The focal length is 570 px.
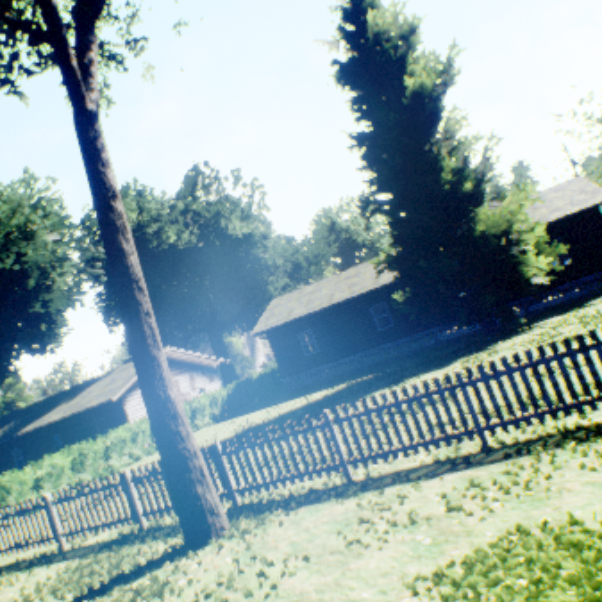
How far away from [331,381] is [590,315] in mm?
16189

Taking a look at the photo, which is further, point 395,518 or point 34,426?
point 34,426

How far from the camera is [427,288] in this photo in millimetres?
29655

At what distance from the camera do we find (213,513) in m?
9.93

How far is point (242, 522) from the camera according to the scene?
10.5 meters

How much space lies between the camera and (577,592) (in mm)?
4975

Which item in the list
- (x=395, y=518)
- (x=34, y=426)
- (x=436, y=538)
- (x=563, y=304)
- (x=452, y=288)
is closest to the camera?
(x=436, y=538)

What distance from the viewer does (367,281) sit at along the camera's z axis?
1450 inches

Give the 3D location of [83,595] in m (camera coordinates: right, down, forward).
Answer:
(-3.60, 4.85, 8.91)

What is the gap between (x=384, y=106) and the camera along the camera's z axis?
1215 inches

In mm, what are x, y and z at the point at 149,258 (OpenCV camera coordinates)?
(-13824, -3786, 50008)

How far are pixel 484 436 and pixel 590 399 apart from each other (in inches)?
67.2

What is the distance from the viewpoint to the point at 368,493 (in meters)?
9.75

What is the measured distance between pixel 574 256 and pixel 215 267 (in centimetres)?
2926

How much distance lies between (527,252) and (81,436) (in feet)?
95.1

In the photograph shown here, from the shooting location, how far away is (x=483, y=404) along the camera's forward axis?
10311 millimetres

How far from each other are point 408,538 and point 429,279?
22537 mm

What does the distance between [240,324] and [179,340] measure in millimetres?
6894

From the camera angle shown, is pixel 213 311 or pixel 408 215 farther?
pixel 213 311

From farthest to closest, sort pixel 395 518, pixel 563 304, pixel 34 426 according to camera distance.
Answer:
pixel 34 426
pixel 563 304
pixel 395 518

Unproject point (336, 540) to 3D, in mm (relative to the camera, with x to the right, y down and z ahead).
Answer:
(449, 3343, 8021)

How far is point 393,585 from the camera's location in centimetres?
617

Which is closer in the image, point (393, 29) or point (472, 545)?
point (472, 545)
